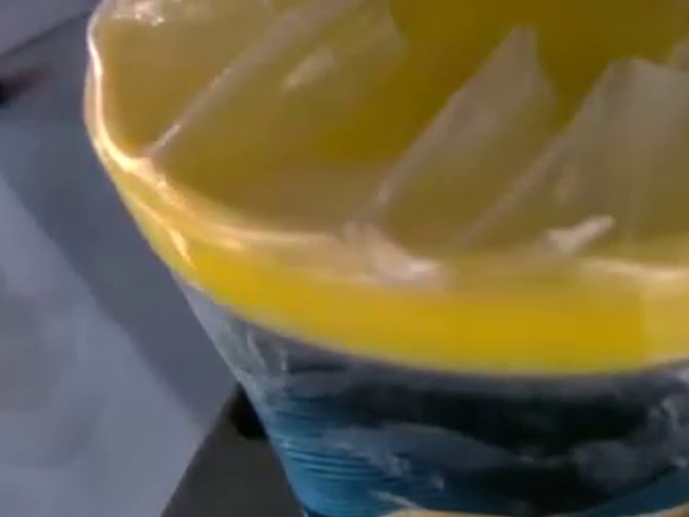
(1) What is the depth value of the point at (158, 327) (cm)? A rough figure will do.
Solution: 34
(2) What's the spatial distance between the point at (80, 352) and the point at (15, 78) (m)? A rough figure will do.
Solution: 0.27
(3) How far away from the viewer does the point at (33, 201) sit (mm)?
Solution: 413
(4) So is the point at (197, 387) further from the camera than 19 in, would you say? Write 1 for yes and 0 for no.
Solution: 0
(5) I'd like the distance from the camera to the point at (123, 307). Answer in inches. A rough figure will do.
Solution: 14
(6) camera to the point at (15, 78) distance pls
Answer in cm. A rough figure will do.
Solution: 50
